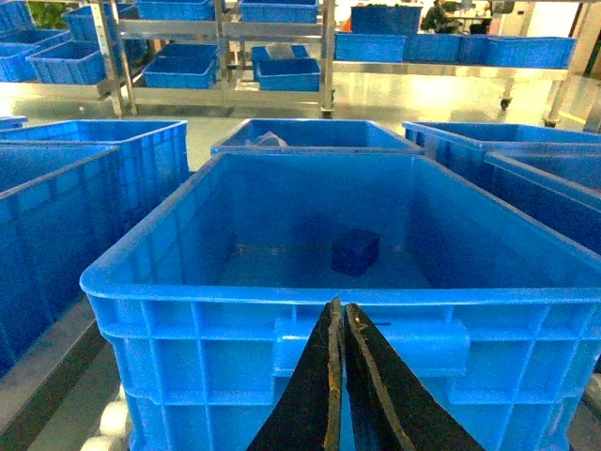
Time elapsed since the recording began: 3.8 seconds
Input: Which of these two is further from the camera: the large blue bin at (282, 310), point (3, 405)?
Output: Point (3, 405)
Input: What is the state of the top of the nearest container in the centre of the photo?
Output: Open, with no lid
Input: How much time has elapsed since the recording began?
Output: 3.8 seconds
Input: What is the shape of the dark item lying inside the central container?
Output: It is a small, roughly box-like block.
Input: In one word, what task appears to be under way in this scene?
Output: Sorting
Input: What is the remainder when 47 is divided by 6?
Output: The remainder is 5 when 47 is divided by 6.
